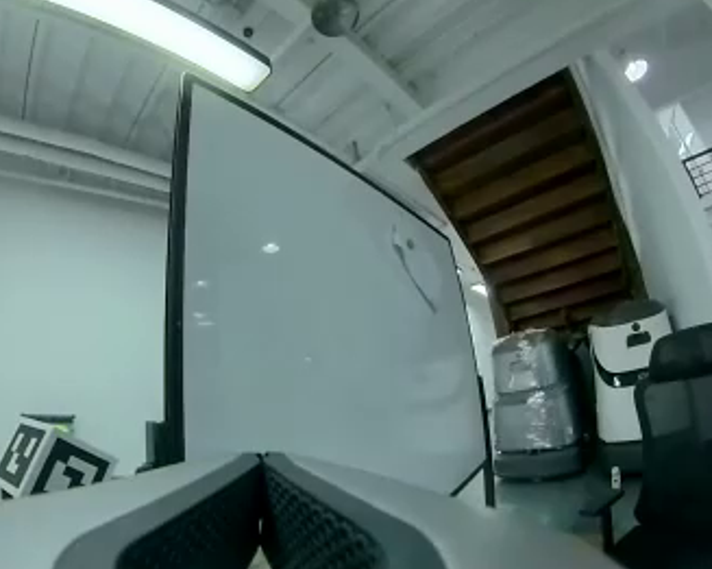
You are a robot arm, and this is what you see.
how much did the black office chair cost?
i can't tell the chair's price from a photo.
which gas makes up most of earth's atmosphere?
nitrogen
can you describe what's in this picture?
it's a tilted view from behind a gripper of a white room with a big whiteboard, a wooden staircase, a black chair, a cube with black and white markers, and a couple of bulky machines, one wrapped in plastic.
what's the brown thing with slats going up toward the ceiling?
a staircase seen from below
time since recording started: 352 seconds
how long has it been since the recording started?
it's been 352 seconds since the recording started.
How far back from the lens is the surface at (395, 238)? Report lengths in m.
1.0 m
